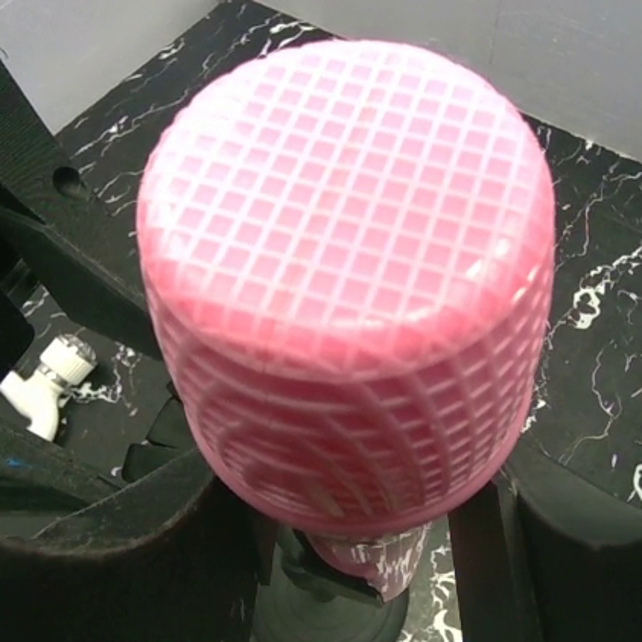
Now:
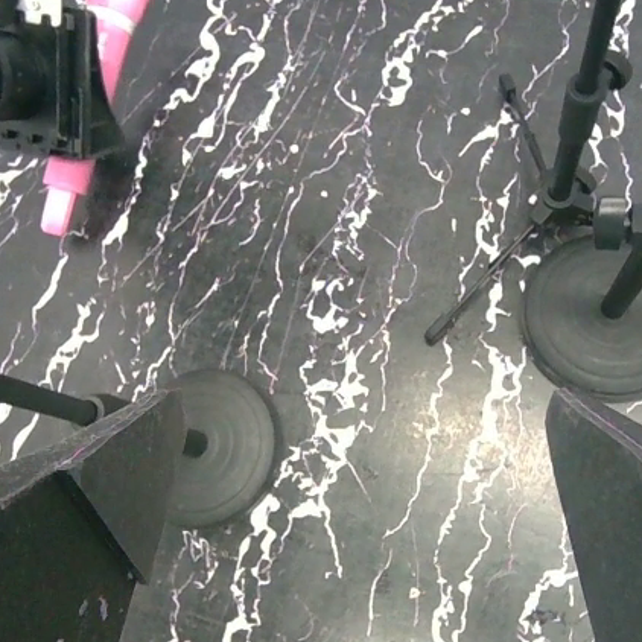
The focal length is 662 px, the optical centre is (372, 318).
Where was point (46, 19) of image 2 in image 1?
hidden
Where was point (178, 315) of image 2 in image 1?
hidden
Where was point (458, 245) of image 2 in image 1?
[614, 482]
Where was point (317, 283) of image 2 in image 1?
hidden
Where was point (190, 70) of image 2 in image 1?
hidden
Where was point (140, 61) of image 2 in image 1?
hidden
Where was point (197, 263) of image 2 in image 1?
hidden
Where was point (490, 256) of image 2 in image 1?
out of view
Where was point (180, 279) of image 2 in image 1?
hidden
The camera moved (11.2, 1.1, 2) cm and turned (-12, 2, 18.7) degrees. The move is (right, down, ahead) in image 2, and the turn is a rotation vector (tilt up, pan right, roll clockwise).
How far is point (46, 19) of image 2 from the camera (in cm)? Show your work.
Match in image 1: hidden, so can't triangulate
Estimated depth: about 42.0 cm
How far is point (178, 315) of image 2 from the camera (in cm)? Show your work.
Match in image 1: hidden, so can't triangulate
Estimated depth: about 49.6 cm
